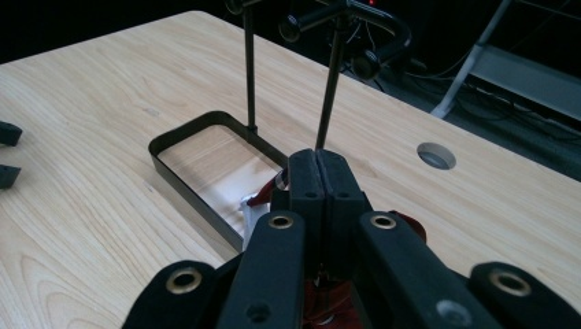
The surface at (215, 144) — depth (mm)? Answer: Approximately 336 mm.
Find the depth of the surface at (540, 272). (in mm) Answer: Somewhere near 279 mm.
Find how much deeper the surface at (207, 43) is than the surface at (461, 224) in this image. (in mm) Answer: That's about 214 mm.
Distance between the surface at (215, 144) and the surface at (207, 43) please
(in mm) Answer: About 273 mm.
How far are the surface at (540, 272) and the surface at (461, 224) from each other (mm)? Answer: That's roughly 76 mm.
